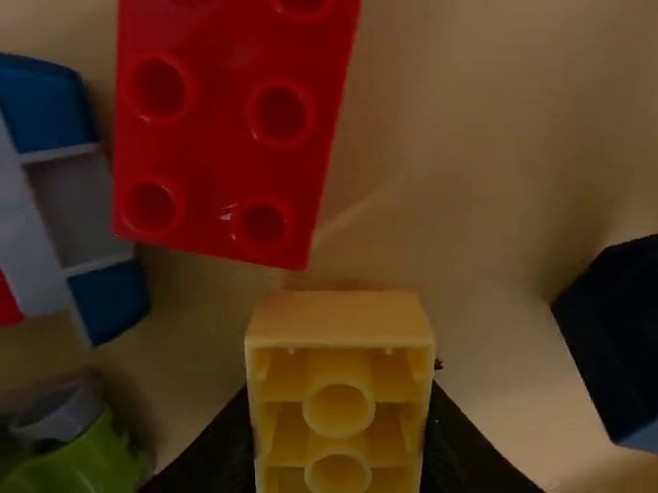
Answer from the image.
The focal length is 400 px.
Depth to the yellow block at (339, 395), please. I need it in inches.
Approximately 3.0 inches.
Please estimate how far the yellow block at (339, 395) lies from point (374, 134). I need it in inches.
Approximately 2.0 inches.
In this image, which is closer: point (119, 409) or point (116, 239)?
Point (116, 239).
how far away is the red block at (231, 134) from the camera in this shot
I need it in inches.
Approximately 2.3 inches.
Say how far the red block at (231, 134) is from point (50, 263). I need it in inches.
Approximately 1.5 inches.
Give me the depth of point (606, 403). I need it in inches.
Approximately 2.8 inches.
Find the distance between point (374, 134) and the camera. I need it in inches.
Approximately 3.1 inches.
